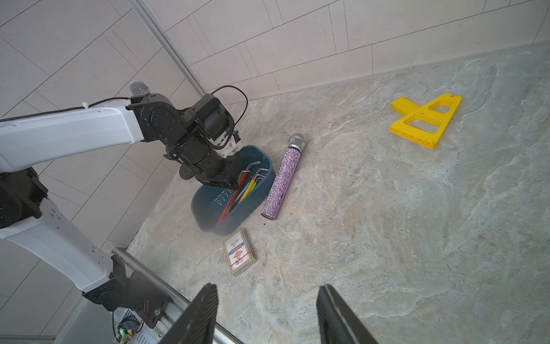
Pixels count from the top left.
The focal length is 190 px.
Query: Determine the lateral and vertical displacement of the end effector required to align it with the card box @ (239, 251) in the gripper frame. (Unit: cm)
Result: 6.9 left, 25.1 down
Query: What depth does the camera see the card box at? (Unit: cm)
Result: 44.9
